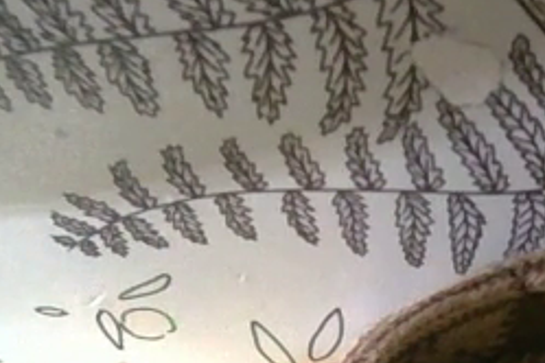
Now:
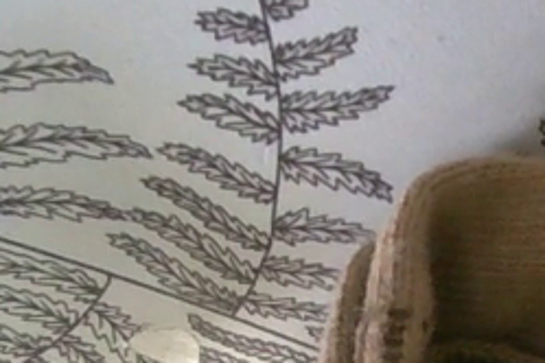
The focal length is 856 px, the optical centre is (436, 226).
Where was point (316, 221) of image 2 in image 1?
out of view
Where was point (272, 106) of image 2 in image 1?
out of view
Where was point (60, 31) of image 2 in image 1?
out of view
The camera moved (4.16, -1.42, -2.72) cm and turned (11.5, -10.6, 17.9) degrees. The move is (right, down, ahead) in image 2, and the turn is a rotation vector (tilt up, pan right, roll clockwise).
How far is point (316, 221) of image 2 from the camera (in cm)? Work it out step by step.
In image 1: out of view, so can't triangulate
Estimated depth: about 8.6 cm
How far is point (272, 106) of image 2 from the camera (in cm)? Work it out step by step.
In image 1: out of view, so can't triangulate
Estimated depth: about 7.8 cm
